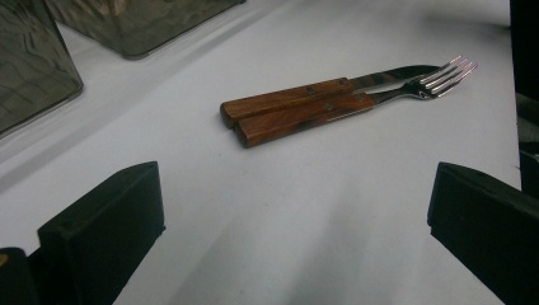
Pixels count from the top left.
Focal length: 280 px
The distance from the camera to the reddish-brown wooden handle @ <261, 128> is six inches.
